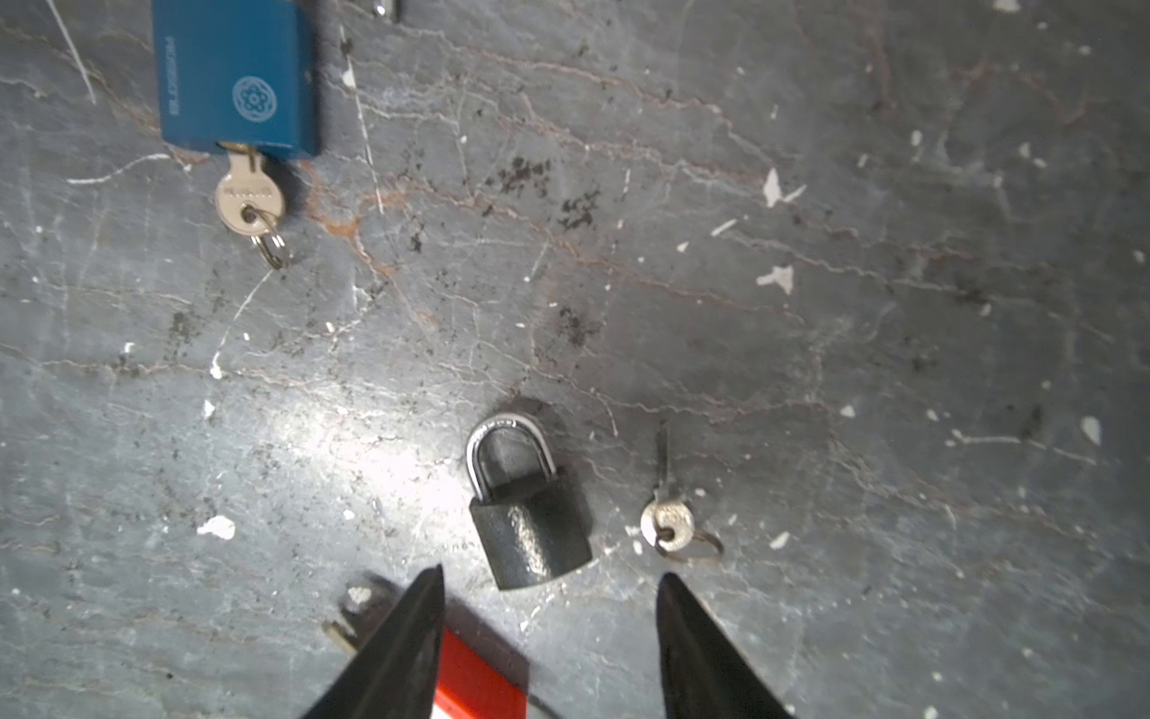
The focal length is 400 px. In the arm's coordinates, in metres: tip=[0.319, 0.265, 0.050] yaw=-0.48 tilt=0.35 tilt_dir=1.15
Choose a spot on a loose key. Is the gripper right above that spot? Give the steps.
Loose key: pixel (665, 517)
Spot straight below the gripper: (547, 525)
Gap right in the image ≈ 0.039 m
Gap up in the image ≈ -0.003 m
Image right, in the arm's axes = (cos(yaw), sin(yaw)) = (cos(-0.48), sin(-0.48)) = (0.887, -0.462)
Image up, in the arm's axes = (-sin(yaw), cos(yaw)) = (0.462, 0.887)
Move = gap right × image right + gap up × image up = 0.039 × (0.887, -0.462) + (-0.003) × (0.462, 0.887) = (0.033, -0.021) m
Goal = tip + move = (0.319, 0.265) + (0.033, -0.021) = (0.352, 0.244) m
Length of the move = √(0.033² + (-0.021)²) = 0.039 m
Lined up (within 0.02 m)? 0.039 ≥ 0.02, so no
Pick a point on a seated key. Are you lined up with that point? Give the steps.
Seated key: pixel (249, 199)
Spot straight below the gripper: (547, 525)
Gap right in the image ≈ -0.084 m
Gap up in the image ≈ 0.089 m
Image right, in the arm's axes = (cos(yaw), sin(yaw)) = (cos(-0.48), sin(-0.48)) = (0.887, -0.462)
Image up, in the arm's axes = (-sin(yaw), cos(yaw)) = (0.462, 0.887)
Move = gap right × image right + gap up × image up = -0.084 × (0.887, -0.462) + 0.089 × (0.462, 0.887) = (-0.033, 0.118) m
Goal = tip + move = (0.319, 0.265) + (-0.033, 0.118) = (0.286, 0.383) m
Length of the move = √((-0.033)² + 0.118²) = 0.123 m
Lined up (within 0.02 m)? 0.123 ≥ 0.02, so no
